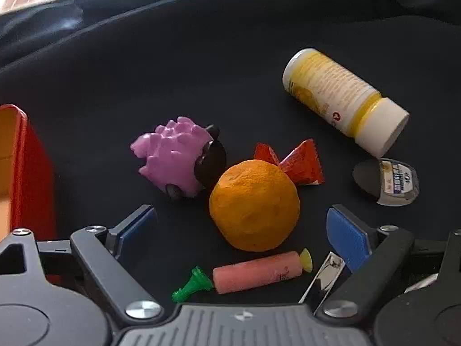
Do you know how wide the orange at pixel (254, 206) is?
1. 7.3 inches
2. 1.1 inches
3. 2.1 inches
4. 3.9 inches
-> 3. 2.1 inches
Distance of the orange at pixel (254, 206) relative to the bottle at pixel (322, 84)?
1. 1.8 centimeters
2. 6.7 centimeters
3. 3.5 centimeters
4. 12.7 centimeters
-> 4. 12.7 centimeters
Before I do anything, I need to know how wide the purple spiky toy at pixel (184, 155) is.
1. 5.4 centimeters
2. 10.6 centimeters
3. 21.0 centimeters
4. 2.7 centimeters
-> 1. 5.4 centimeters
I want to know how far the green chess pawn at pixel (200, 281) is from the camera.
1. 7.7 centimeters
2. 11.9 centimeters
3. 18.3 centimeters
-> 3. 18.3 centimeters
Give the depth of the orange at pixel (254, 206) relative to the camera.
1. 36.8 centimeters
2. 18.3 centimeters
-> 2. 18.3 centimeters
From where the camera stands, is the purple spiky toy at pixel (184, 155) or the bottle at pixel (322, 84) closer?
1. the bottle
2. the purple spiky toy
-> 2. the purple spiky toy
